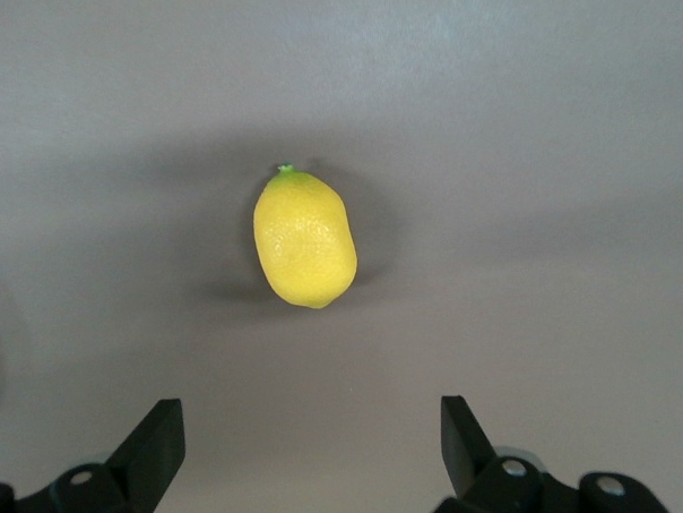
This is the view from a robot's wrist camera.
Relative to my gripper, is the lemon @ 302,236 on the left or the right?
Compared with the jaws, the lemon @ 302,236 is off to the left.

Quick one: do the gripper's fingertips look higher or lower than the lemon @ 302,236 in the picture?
The gripper's fingertips are lower in the picture.

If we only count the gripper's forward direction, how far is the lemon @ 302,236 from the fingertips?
For the fingertips to be even with the lemon @ 302,236, the arm must advance 9.2 centimetres.

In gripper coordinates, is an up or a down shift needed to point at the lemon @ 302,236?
To aim directly at the lemon @ 302,236, the end effector must shift, in its own frame, up.

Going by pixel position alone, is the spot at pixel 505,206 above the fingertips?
Yes.

